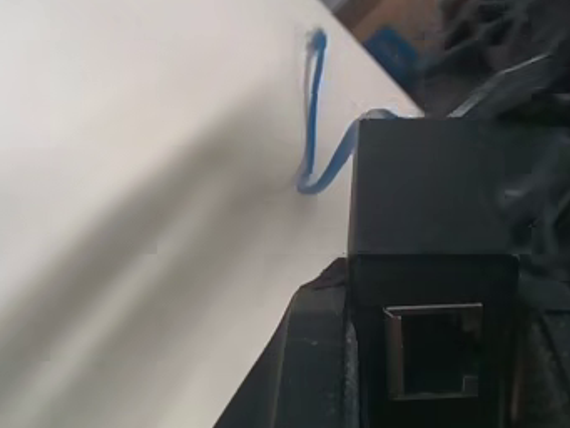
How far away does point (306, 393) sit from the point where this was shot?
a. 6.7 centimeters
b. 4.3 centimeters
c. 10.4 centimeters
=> a
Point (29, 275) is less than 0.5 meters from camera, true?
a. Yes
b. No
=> a
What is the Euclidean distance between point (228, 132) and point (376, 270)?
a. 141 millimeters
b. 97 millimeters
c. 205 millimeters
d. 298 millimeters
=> d
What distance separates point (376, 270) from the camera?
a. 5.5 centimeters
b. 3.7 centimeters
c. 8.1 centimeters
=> c
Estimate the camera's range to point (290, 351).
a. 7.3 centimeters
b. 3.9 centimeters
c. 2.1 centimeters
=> a
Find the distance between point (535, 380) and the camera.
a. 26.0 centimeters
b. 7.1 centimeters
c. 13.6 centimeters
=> b
